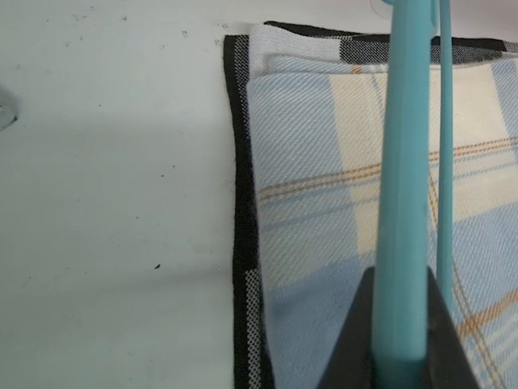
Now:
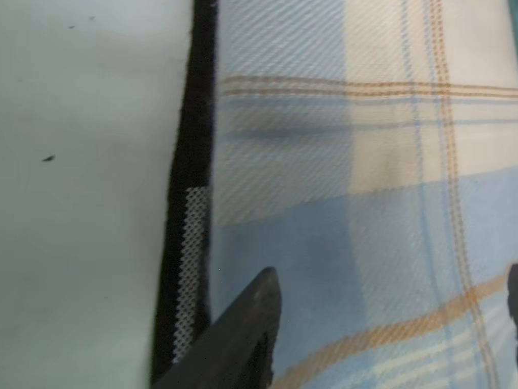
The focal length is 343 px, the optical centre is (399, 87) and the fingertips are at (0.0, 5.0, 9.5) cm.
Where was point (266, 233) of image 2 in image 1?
[301, 293]
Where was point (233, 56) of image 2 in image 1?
[262, 174]
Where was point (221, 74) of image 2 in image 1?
[257, 186]
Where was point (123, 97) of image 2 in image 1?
[196, 215]
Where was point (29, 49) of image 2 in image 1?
[137, 196]
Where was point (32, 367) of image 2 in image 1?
out of view
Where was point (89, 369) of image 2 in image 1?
out of view
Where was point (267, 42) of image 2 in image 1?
[283, 158]
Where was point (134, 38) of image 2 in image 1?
[199, 173]
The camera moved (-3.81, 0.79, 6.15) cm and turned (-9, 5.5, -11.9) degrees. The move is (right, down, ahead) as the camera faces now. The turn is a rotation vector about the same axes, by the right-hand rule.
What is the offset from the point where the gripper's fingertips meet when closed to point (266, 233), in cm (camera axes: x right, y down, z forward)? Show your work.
Same point in image 1: (301, 293)
Lens distortion: small, but non-square pixels can throw off triangulation
Estimated depth ≈ 12.5 cm
Right of the camera ≈ -4.8 cm
Down from the camera ≈ 5.0 cm
Offset = (right, down, depth) − fingertips = (-4.8, 5.0, 12.5) − (0.0, 5.0, 9.5) = (-4.8, 0.0, 3.0) cm
If I closed now, would that point be between the fingertips? no
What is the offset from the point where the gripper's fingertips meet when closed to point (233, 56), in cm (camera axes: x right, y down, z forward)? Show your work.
Same point in image 1: (262, 174)
Lens distortion: small, but non-square pixels can throw off triangulation
Estimated depth ≈ 12.9 cm
Right of the camera = (x − centre x) × depth ÷ focal length = (233 − 399) × 12.9 ÷ 343 = -6.2 cm
Down from the camera = (y − centre y) × depth ÷ focal length = (56 − 87) × 12.9 ÷ 343 = -1.2 cm
Offset = (right, down, depth) − fingertips = (-6.2, -1.2, 12.9) − (0.0, 5.0, 9.5) = (-6.2, -6.2, 3.4) cm
If I closed now, would that point be between the fingertips? no
